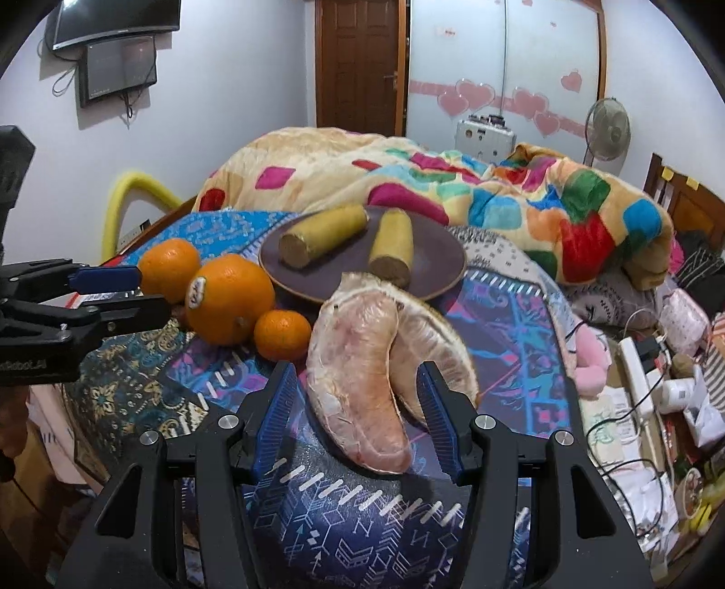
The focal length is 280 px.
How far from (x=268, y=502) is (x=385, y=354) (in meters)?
0.099

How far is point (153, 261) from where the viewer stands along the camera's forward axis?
0.625 ft

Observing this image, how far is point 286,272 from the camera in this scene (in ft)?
0.781

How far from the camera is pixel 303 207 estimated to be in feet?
1.784

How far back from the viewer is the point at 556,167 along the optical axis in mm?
561

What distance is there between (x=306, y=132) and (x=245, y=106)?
1261mm

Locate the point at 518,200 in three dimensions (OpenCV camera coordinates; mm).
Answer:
(372, -226, 527)

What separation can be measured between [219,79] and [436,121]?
1.503 m

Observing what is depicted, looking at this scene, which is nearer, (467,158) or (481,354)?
(481,354)

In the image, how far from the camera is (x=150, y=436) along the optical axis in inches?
2.32

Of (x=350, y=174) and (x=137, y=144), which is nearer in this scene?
(x=350, y=174)

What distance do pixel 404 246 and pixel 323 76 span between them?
9.311 ft

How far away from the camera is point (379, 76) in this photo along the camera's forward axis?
1947 millimetres

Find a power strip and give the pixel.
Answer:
(635, 376)

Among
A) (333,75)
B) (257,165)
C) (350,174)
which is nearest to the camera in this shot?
(350,174)

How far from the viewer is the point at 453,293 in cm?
22.8

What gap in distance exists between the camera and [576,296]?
45.6 cm

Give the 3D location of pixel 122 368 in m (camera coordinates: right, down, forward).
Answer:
(-0.180, 0.053, 0.157)
